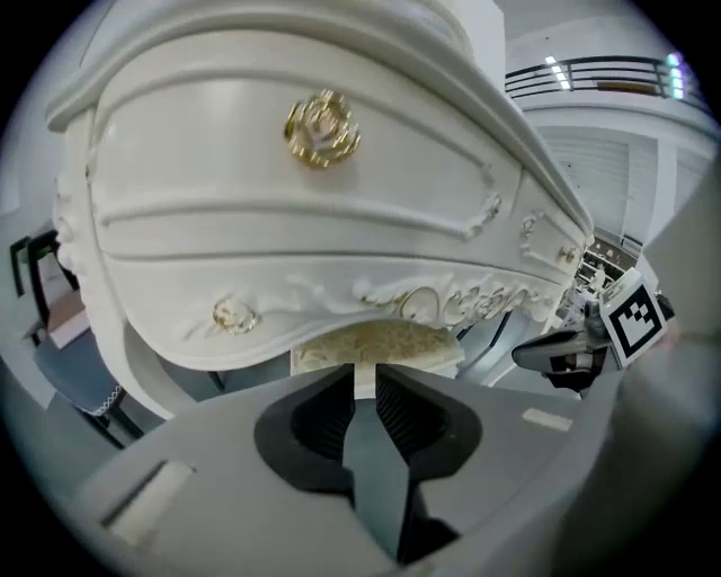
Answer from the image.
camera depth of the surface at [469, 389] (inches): 2.5
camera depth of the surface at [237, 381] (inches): 19.1
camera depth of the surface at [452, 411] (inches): 2.0
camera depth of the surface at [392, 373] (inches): 3.4
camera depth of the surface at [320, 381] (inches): 3.2
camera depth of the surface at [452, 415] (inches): 1.9
